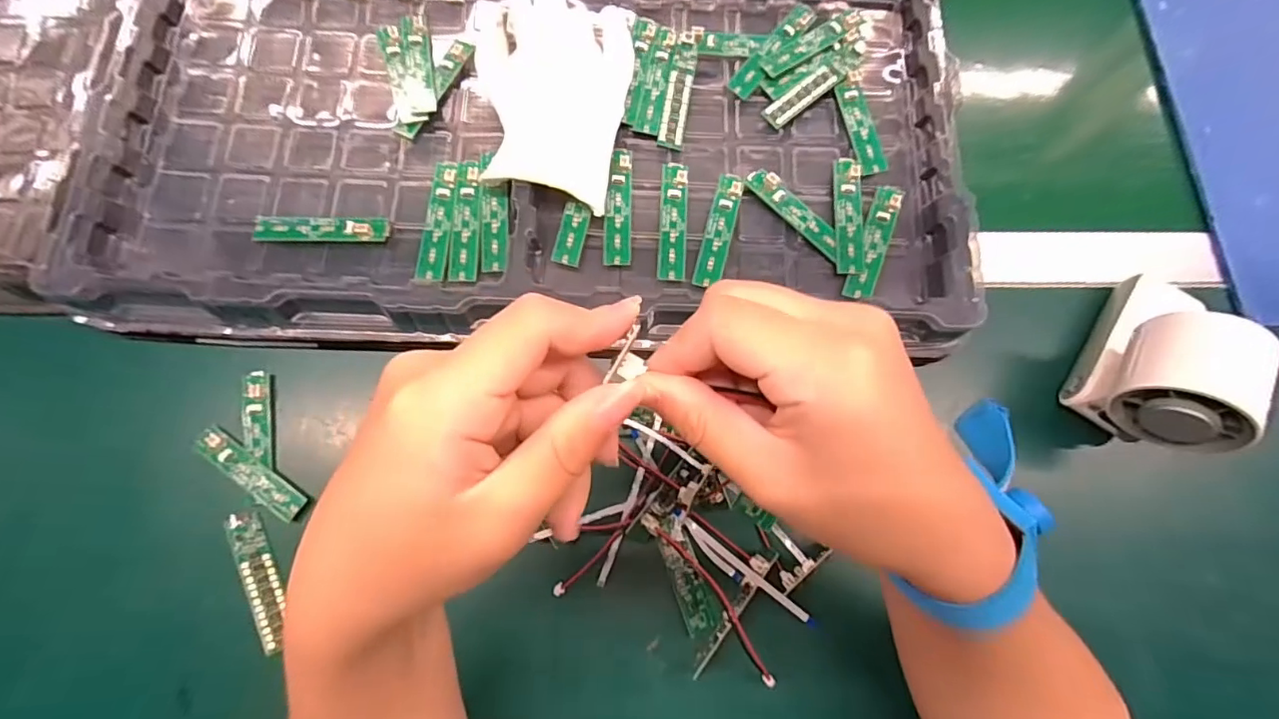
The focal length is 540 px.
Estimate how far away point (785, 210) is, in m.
0.35
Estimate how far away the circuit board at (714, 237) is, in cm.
35.3
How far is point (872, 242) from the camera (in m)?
0.35
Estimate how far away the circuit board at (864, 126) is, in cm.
37.1
